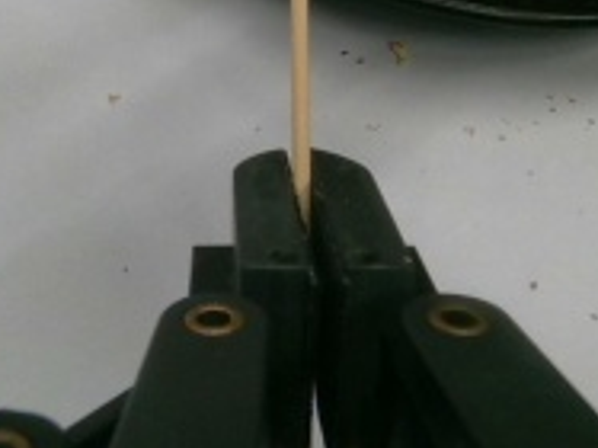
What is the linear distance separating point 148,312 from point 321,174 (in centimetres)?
5.5

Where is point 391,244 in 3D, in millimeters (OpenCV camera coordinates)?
(10, 2, 81)

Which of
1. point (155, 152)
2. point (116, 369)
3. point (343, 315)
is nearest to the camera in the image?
point (343, 315)

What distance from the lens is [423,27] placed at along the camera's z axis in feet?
0.59

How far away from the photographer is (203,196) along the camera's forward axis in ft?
0.49

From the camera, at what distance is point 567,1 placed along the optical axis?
162 millimetres

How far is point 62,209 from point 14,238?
0.037 ft

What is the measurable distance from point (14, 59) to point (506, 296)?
0.401ft

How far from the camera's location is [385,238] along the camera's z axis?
0.270 ft

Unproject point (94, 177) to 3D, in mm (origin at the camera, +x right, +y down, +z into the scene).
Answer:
(-44, -10, 146)

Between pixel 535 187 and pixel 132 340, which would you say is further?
pixel 535 187

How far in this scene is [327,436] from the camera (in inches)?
3.32

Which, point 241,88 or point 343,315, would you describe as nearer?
point 343,315

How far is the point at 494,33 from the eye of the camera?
183mm

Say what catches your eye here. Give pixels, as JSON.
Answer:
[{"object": "thin wooden skewer", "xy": [299, 46]}]

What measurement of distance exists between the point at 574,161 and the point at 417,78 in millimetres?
41

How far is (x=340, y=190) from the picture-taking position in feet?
0.30

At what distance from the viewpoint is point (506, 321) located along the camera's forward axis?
7.3 cm
